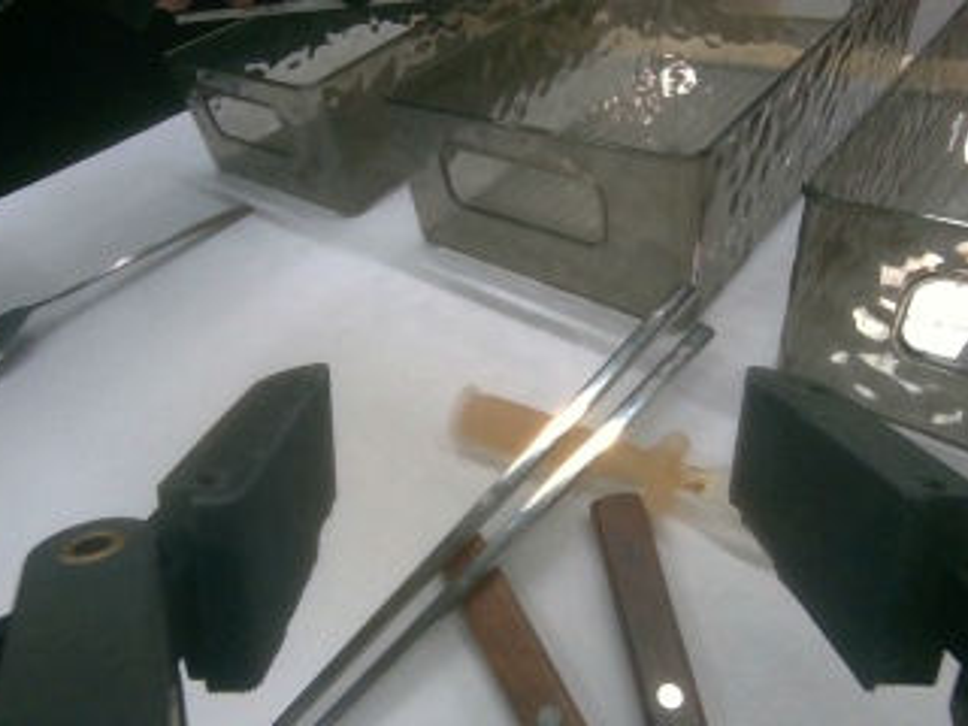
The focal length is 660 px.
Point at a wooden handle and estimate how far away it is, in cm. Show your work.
Pixel: (627, 549)
Endpoints: (620, 620), (669, 606)
Apparent span = √((669 - 620)² + (620 - 606)²) = 51 px
Physical span ≈ 1.4 cm
Depth = focal length × physical span / apparent span = 660 × 1.4 / 51 = 18.1 cm
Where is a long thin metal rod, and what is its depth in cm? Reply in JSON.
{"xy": [682, 294], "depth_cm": 23.8}
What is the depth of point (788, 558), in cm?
8.8
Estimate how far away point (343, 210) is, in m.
0.37
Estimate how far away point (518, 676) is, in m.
0.17
